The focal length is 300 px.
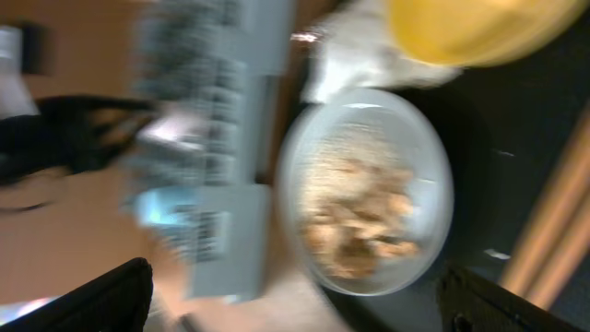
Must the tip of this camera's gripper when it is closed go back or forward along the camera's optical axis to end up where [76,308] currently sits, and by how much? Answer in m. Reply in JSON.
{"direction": "back", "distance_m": 0.032}

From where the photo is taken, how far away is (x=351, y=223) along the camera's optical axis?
0.922ft

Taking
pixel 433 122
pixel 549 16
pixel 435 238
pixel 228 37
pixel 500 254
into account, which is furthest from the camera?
pixel 228 37

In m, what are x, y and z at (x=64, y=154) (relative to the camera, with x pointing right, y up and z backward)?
(-0.201, 0.009, -0.262)

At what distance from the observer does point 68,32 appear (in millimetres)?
679

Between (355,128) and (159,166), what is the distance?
1.387ft

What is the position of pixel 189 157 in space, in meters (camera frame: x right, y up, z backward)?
(-0.174, 0.013, -0.505)

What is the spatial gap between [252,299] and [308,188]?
19.4cm

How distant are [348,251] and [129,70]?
29.38 inches

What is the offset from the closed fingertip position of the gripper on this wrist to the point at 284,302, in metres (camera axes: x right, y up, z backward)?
(-0.010, -0.140, -0.283)

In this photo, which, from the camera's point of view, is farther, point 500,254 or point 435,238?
point 435,238

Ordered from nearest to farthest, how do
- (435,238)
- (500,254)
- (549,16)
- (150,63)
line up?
(549,16) → (500,254) → (435,238) → (150,63)

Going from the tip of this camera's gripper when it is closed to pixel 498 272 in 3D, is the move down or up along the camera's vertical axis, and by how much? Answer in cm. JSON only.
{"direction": "down", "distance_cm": 3.7}

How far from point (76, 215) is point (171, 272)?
298 millimetres

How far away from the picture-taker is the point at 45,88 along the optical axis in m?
0.673

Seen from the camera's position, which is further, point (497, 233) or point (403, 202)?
point (403, 202)

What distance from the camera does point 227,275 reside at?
391 millimetres

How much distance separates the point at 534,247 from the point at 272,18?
0.368m

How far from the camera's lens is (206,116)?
14.31 inches

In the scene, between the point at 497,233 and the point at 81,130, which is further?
the point at 81,130

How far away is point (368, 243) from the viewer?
10.48 inches

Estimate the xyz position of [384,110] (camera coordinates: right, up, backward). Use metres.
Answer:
(0.083, 0.049, -0.268)

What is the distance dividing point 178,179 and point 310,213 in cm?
29.5

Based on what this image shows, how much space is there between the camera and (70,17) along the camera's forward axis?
67.7cm

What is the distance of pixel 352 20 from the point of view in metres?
0.256

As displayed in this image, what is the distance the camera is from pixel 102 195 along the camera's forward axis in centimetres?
78.5

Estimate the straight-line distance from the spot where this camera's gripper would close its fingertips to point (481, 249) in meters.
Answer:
0.176
